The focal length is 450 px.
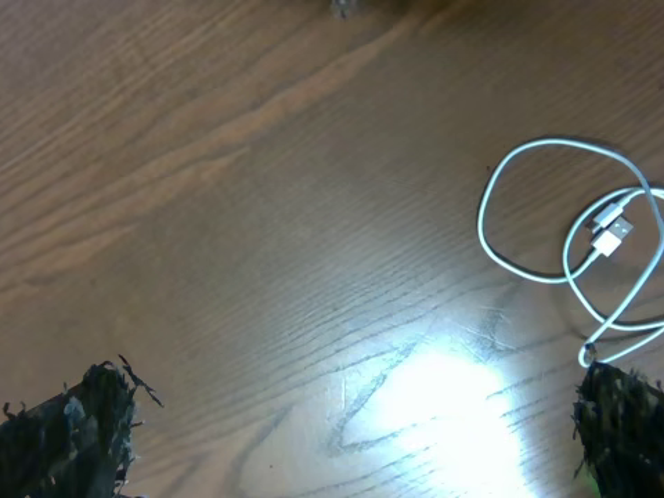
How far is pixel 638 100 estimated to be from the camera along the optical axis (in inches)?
11.05

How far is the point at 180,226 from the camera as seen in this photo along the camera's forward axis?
0.33 m

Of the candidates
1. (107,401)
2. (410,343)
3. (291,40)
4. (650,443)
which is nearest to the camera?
(650,443)

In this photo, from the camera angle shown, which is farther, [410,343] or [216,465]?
[216,465]

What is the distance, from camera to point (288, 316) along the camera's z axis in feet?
1.10

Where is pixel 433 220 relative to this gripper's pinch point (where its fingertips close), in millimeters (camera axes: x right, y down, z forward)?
(68, -54, 215)

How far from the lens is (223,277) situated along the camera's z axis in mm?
336

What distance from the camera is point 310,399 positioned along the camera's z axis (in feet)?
1.13

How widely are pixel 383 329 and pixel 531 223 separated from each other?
5.02 inches

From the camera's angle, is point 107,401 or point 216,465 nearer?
point 107,401

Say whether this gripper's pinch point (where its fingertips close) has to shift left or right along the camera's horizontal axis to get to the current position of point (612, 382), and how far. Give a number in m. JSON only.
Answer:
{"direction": "right", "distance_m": 0.049}

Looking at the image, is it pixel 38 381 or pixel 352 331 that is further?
pixel 38 381

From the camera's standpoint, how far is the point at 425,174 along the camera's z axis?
0.31 m

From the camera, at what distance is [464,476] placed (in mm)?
339

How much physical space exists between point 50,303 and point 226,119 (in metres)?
0.20

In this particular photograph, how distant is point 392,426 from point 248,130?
0.24 m

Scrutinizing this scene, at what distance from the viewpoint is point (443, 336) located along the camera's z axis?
323mm

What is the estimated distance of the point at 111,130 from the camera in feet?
1.08

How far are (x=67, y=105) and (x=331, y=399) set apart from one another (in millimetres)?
291

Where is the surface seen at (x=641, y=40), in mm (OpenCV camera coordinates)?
(196, -132, 275)

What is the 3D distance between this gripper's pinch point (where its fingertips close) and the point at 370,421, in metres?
0.27

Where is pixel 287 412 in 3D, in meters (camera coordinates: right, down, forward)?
(-0.035, 0.127, 0.348)

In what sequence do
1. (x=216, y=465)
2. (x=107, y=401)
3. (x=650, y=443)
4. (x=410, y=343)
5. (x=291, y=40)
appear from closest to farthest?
1. (x=650, y=443)
2. (x=107, y=401)
3. (x=291, y=40)
4. (x=410, y=343)
5. (x=216, y=465)

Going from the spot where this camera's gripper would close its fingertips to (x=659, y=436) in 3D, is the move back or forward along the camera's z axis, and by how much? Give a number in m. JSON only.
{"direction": "back", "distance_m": 0.028}

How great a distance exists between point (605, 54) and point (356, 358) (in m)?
0.27

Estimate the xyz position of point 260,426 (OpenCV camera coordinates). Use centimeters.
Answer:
(-5.6, 13.9, 35.3)

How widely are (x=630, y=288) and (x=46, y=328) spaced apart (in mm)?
438
